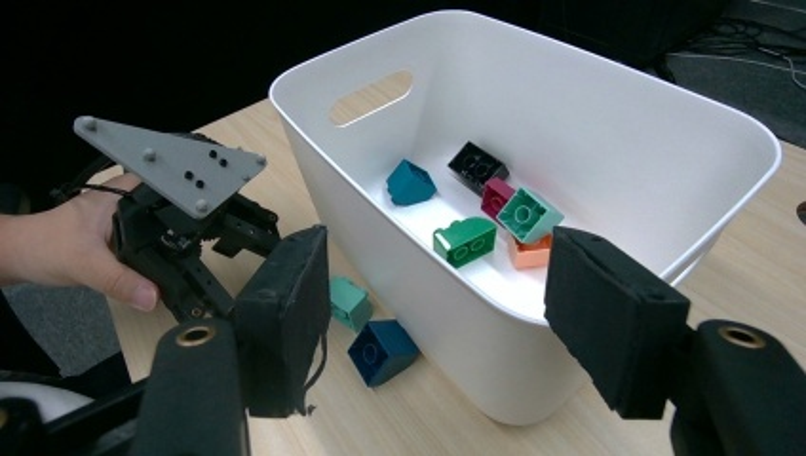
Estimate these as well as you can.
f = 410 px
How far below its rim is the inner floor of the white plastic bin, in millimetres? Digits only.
142
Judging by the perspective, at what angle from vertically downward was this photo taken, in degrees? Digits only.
42
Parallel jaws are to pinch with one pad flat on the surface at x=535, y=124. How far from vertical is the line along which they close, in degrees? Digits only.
87
